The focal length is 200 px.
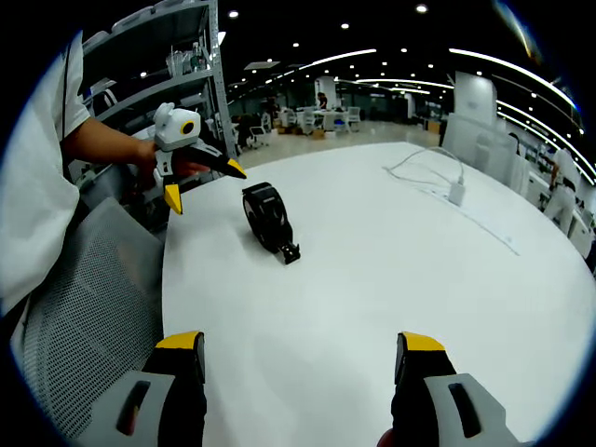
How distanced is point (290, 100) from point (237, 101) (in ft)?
4.68

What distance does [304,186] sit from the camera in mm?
438

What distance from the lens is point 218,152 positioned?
1.007 ft

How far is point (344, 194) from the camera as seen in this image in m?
0.40

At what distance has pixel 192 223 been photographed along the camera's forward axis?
1.174 ft

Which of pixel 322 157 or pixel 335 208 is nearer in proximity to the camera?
pixel 335 208

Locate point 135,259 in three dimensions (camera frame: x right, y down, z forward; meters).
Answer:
(-0.280, 0.039, 0.247)

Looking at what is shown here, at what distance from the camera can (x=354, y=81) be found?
402.6cm

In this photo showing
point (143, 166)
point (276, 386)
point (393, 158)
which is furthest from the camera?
point (393, 158)

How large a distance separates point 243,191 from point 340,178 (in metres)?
0.27

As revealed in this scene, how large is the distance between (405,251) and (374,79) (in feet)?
19.62

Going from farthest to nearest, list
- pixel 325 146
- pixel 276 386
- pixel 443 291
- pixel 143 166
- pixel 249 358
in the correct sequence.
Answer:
pixel 325 146
pixel 143 166
pixel 443 291
pixel 249 358
pixel 276 386

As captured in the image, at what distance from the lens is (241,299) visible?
0.720ft

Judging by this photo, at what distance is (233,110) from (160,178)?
5425 millimetres

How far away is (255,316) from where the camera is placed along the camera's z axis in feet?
0.66

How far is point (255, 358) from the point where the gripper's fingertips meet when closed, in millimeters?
84

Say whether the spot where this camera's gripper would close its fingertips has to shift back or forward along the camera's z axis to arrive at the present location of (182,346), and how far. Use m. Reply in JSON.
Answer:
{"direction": "back", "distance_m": 0.059}

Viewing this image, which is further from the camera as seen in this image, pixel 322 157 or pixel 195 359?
pixel 322 157

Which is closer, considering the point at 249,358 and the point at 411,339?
the point at 411,339

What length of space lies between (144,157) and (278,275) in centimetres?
31.2

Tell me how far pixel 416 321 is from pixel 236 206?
37.5 cm

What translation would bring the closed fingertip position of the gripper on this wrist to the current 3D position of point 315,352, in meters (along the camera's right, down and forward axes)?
(0.010, 0.050, 0.041)

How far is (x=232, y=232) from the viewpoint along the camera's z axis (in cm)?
32.2

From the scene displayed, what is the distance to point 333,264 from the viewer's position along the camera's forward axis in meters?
0.25

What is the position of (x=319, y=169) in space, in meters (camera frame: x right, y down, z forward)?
(0.054, -0.185, 0.521)

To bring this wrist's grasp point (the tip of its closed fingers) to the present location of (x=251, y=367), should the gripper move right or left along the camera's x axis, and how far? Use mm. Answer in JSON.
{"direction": "left", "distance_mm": 51}

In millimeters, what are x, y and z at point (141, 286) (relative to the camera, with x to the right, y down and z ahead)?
(-251, 79, 229)
